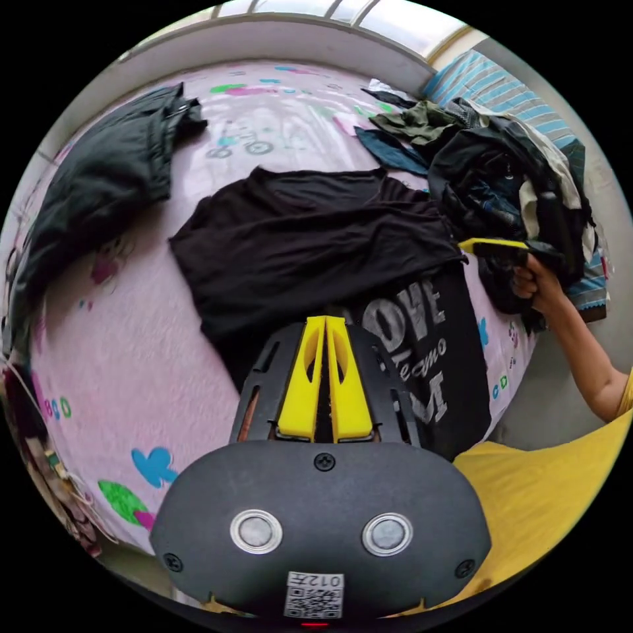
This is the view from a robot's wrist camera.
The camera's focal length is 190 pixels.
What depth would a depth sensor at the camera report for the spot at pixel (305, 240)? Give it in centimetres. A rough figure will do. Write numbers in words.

Twenty-nine centimetres

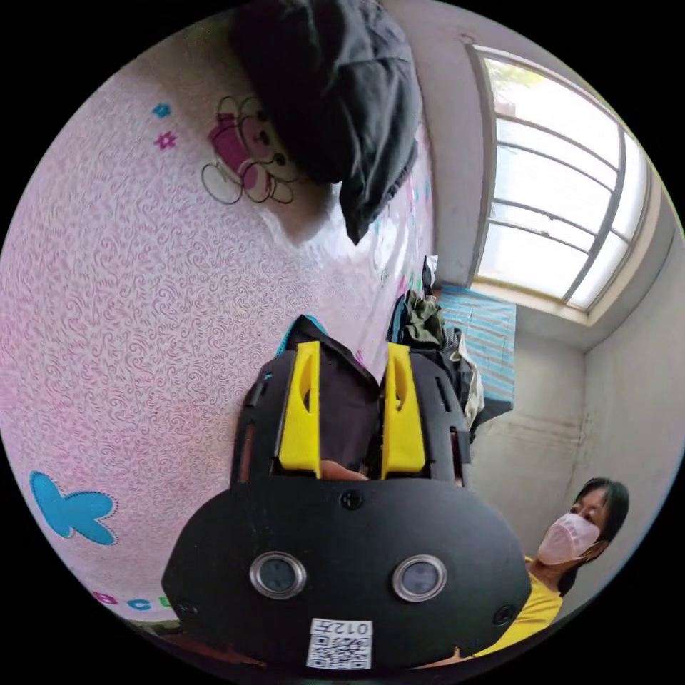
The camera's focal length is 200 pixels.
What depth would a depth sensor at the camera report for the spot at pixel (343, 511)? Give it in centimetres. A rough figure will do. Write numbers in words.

Four centimetres

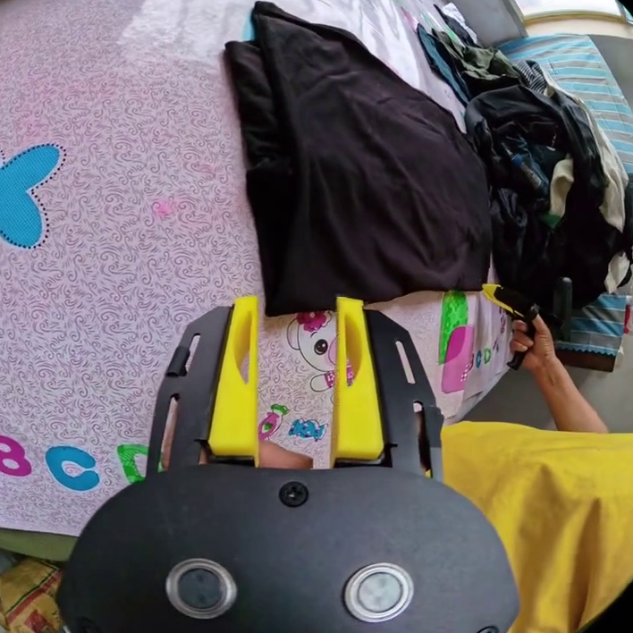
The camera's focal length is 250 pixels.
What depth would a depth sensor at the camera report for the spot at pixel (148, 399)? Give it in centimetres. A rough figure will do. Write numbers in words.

Eighteen centimetres

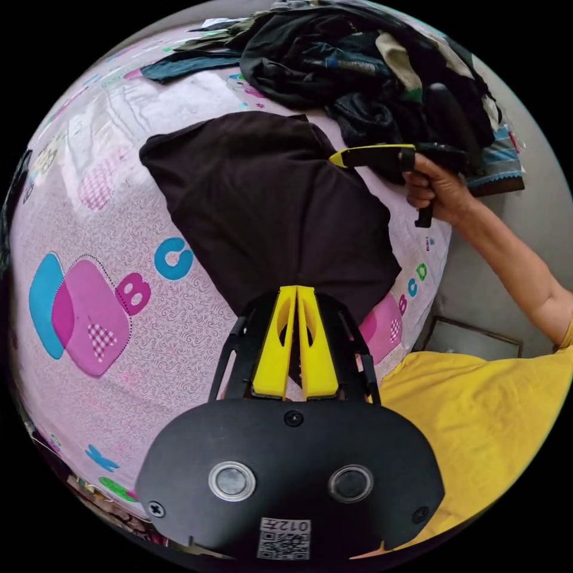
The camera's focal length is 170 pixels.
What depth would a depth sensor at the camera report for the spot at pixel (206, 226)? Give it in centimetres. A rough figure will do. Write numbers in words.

Sixteen centimetres

